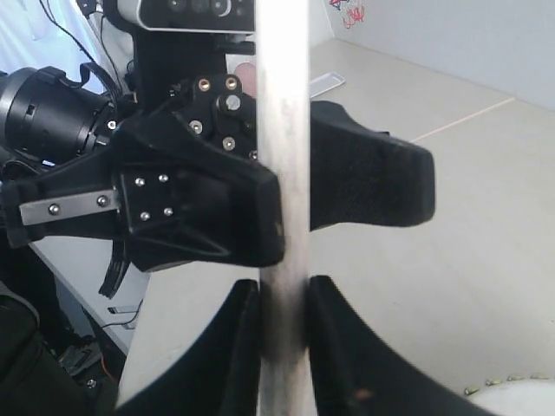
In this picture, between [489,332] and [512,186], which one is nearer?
[489,332]

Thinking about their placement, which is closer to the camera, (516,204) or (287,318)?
(287,318)

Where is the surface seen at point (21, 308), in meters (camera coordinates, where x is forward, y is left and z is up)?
(0.459, 0.271, -0.125)

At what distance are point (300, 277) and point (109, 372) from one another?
1.64 metres

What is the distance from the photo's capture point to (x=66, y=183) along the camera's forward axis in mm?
162

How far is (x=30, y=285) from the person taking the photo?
1556 mm

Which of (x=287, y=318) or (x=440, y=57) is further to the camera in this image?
(x=440, y=57)

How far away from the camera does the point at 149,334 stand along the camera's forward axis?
1.917 ft

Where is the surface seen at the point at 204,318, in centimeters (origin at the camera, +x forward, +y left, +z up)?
(56.8, 9.5, -16.9)

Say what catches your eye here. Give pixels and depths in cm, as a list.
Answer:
- stick (283, 172): 10.0 cm

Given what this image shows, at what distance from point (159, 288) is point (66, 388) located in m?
0.24

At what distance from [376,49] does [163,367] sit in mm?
1180

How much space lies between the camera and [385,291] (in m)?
0.48

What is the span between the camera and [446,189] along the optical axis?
0.61 meters

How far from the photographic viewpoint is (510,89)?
0.80 meters

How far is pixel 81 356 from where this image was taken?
1710mm

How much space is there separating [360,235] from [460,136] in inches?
10.99

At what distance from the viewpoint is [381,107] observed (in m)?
0.97
